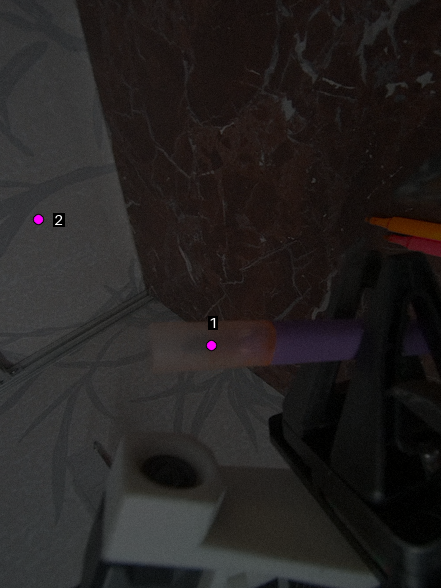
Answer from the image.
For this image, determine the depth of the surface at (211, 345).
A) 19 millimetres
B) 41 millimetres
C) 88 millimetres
C
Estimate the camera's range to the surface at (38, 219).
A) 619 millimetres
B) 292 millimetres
A
